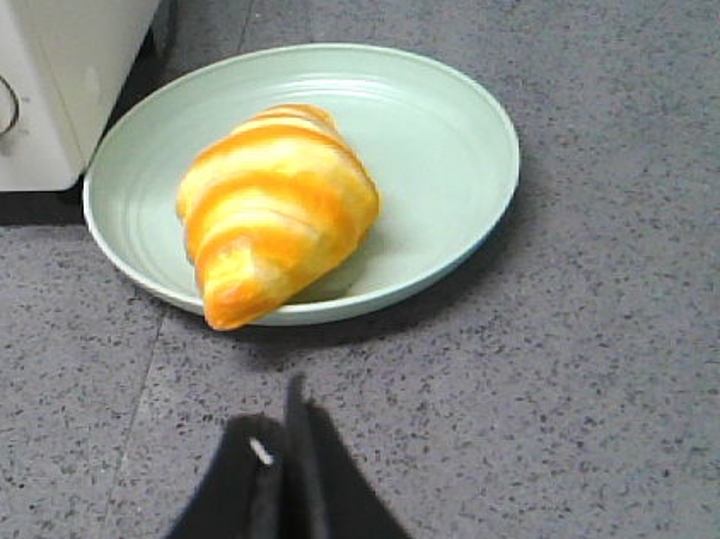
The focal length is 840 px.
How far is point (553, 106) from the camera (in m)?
0.43
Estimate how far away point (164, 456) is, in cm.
30.6
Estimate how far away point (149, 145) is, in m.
0.42
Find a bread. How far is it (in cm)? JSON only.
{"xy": [278, 200], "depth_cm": 31.3}
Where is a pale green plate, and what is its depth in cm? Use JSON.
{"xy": [430, 135], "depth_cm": 41.0}
